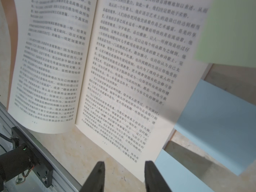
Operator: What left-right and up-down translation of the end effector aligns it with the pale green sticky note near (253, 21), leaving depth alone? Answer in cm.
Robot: right: 8.8 / up: 9.1
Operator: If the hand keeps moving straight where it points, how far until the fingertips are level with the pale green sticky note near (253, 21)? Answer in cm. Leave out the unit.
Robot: 3.8
